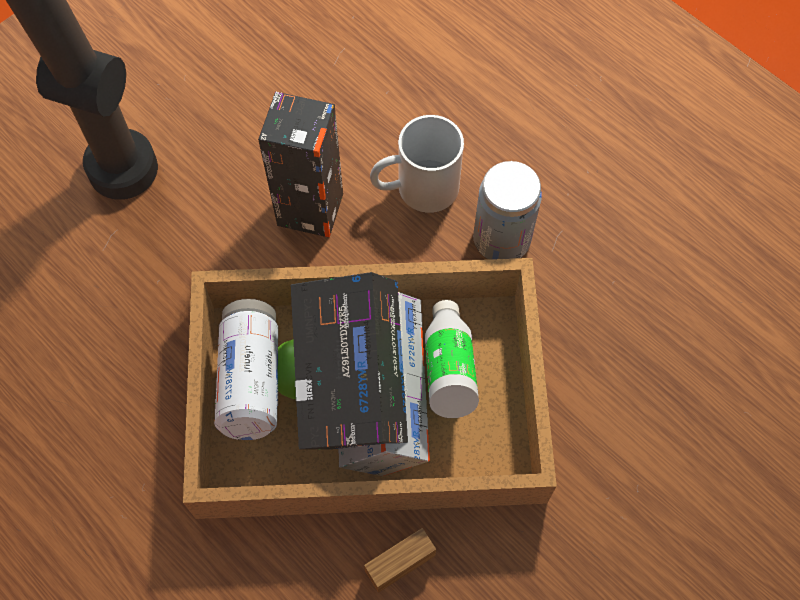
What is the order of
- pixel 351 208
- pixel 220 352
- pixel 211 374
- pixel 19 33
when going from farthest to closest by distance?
pixel 19 33 > pixel 351 208 > pixel 211 374 > pixel 220 352

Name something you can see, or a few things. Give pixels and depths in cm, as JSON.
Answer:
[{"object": "block", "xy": [400, 560], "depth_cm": 110.3}, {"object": "jar", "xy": [507, 210], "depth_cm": 116.7}]

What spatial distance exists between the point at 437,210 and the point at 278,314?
23.3 centimetres

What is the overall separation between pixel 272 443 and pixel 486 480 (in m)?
0.248

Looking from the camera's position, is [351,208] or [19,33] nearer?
[351,208]

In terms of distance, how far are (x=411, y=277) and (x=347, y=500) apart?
0.848 feet

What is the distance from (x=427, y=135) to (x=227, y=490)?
1.582 ft

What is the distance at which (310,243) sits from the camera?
129.3 centimetres

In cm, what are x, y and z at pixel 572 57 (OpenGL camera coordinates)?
(22.5, 31.7, -140.4)

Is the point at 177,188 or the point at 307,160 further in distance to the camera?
the point at 177,188

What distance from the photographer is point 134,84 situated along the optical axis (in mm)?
1387

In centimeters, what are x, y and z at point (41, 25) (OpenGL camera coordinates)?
(-34.1, 26.1, -102.1)

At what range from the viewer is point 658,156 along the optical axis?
4.406ft

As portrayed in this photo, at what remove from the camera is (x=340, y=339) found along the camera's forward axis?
1.089 meters

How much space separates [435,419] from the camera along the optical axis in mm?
1200

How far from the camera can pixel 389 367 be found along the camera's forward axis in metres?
1.093

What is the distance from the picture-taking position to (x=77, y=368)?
1.227m

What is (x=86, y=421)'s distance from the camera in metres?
1.202
